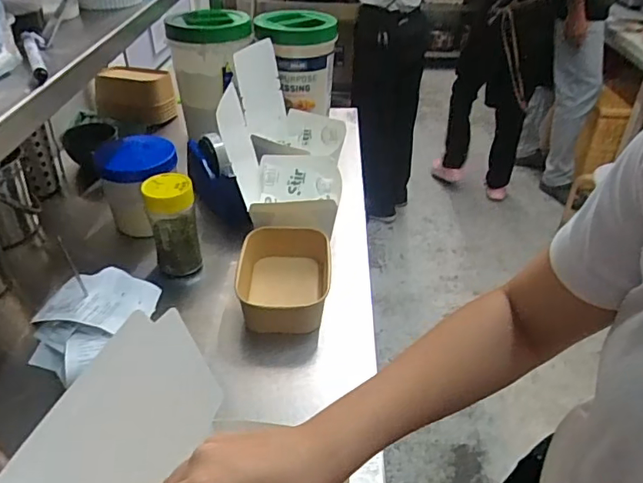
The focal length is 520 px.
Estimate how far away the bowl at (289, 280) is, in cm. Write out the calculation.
Endpoints: (283, 226), (283, 333)
Real size ≈ 14.2 cm
Apparent size = 333 - 226 = 107 px
Distance from the camera = focal length * real size / apparent size = 520 * 14.2 / 107 = 69.0 cm
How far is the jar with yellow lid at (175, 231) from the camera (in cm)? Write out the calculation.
Endpoints: (163, 173), (185, 277)
Real size ≈ 14.8 cm
Apparent size = sqrt((185 - 163)^2 + (277 - 173)^2) = 106 px
Distance from the camera = focal length * real size / apparent size = 520 * 14.8 / 106 = 72.6 cm
